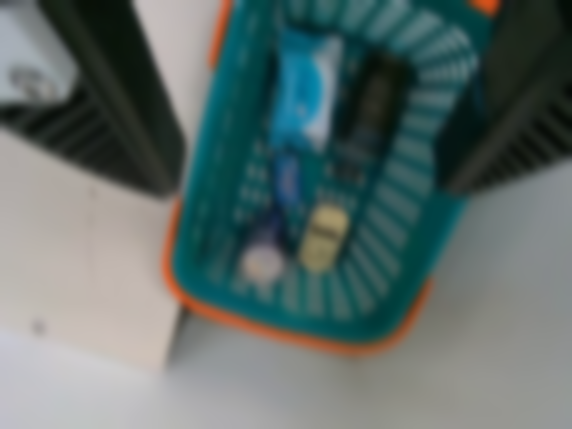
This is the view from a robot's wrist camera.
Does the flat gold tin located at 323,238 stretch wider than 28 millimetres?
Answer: Yes
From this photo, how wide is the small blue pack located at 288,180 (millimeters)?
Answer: 35
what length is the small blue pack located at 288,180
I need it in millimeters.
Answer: 74
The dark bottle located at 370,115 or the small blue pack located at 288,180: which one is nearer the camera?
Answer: dark bottle
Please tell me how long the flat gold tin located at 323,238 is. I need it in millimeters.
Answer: 102
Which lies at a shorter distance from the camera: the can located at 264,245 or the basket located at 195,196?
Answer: basket
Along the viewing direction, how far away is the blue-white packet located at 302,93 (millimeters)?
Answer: 439
